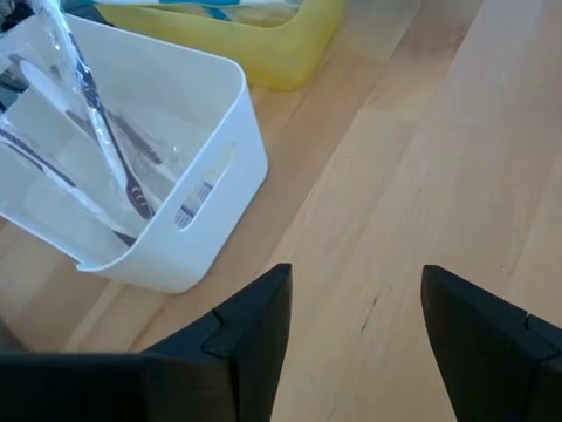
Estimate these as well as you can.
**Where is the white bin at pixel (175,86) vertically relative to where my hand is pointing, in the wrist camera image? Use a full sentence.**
In the end effector frame, the vertical misalignment between the approach axis and the white bin at pixel (175,86) is 5.0 centimetres up.

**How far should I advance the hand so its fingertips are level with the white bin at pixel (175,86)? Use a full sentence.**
Depth-wise, along the approach, the white bin at pixel (175,86) lies in front of the fingers by 18.1 centimetres.

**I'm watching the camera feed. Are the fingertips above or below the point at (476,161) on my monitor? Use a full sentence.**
The fingertips appear below the point at (476,161) in the photo.

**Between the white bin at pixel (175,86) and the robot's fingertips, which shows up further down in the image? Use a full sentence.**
In the image, the robot's fingertips appear further down.

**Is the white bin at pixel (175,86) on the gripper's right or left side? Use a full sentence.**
Relative to the end effector, the white bin at pixel (175,86) falls on the left.

